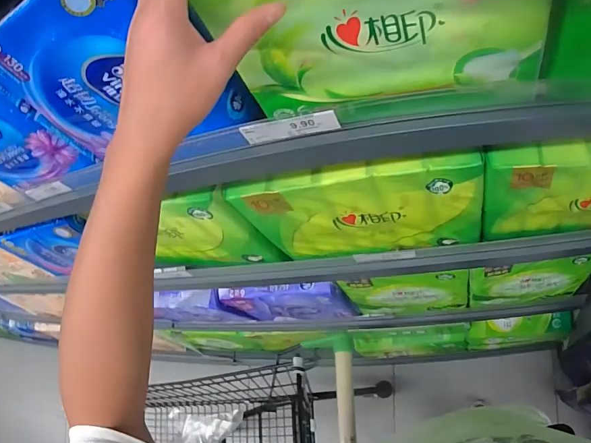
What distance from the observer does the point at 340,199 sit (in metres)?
0.524

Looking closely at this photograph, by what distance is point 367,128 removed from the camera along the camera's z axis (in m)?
0.403

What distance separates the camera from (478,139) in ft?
1.348

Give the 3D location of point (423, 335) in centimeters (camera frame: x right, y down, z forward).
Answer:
(37.2, 34.1, 116.1)

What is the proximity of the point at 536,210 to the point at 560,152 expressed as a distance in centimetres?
12.0

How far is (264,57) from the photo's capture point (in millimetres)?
321

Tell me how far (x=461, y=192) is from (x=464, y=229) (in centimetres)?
12.1

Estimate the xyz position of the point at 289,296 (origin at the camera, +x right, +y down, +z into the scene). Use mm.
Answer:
(-14, 159, 876)

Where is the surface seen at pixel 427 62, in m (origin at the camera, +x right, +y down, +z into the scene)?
(0.104, -0.132, 0.309)

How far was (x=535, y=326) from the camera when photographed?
3.399ft

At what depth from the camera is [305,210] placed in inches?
21.73

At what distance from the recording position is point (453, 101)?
353 millimetres

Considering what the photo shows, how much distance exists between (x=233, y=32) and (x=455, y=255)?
56.7 centimetres

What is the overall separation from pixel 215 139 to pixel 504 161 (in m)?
0.317

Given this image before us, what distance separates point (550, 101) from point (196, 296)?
83.6cm

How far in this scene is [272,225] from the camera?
23.61 inches

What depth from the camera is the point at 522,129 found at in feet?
1.267
